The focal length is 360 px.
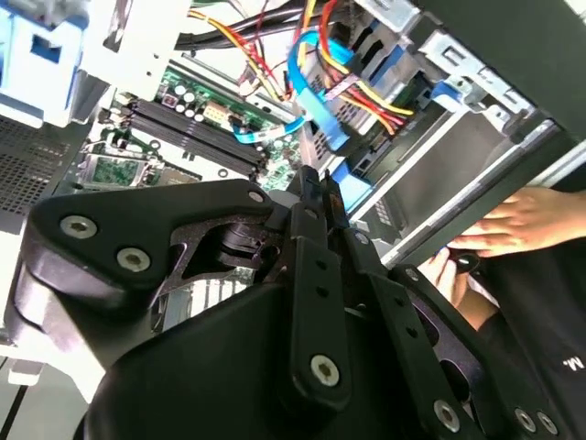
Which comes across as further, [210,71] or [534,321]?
[534,321]

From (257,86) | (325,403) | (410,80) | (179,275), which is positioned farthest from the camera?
(257,86)

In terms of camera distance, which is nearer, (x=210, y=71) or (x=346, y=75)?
(x=346, y=75)

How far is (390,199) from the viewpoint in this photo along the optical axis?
1.108 feet

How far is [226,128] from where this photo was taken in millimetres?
358

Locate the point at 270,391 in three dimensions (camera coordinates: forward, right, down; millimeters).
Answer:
(64, -4, 31)

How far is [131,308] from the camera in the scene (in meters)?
0.07

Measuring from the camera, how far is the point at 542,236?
1.560ft

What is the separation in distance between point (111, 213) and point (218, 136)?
30.0 centimetres

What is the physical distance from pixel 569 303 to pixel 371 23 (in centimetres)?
61.6

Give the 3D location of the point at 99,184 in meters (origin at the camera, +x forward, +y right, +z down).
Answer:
(0.379, -0.203, -0.035)

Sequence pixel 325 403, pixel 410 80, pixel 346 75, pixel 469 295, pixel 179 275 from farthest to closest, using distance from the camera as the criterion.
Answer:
pixel 469 295 > pixel 410 80 > pixel 346 75 > pixel 179 275 > pixel 325 403

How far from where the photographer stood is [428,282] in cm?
12.3

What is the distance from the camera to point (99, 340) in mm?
66

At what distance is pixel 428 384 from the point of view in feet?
0.24

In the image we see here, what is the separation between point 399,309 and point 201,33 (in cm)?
26.1

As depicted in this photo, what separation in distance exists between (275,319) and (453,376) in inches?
2.35

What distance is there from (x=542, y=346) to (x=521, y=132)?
608 millimetres

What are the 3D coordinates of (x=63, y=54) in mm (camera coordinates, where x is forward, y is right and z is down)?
(158, -101, -72)

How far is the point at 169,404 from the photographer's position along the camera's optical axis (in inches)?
2.15

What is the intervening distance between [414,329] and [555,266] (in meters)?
0.72

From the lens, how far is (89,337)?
0.07 meters

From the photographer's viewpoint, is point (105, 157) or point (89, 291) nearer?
point (89, 291)
